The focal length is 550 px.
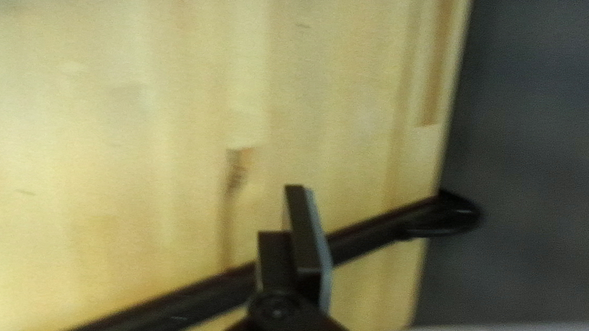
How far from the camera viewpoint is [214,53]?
0.322m

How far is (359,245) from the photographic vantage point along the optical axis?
45.3 centimetres

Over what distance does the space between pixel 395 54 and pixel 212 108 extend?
16.6cm

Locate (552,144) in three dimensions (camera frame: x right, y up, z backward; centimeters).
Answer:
(26.6, 2.0, -60.2)

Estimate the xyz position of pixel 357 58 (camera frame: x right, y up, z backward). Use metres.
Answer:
(0.044, 0.076, -0.405)

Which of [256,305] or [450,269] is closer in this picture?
[256,305]

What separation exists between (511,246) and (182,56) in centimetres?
49.0

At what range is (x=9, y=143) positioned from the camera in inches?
10.16

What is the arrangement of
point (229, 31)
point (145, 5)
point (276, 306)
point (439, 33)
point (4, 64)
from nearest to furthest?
point (276, 306) < point (4, 64) < point (145, 5) < point (229, 31) < point (439, 33)

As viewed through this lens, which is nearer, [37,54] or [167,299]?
[37,54]

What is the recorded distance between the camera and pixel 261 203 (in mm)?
389

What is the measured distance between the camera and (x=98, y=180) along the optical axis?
29.7 cm

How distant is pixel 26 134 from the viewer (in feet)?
0.862

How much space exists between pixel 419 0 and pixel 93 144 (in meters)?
0.268

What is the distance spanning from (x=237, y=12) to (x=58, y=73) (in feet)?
0.363

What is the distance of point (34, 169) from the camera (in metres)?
0.270

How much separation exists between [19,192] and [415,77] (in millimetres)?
313

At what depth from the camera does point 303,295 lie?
11.9 centimetres

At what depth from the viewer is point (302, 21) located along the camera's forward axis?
36.0 cm

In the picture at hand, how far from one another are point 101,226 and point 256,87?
0.129 m

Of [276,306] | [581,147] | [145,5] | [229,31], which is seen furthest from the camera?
[581,147]

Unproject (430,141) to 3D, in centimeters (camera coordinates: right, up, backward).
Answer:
(11.9, 2.0, -50.3)

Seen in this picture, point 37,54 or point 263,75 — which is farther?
point 263,75
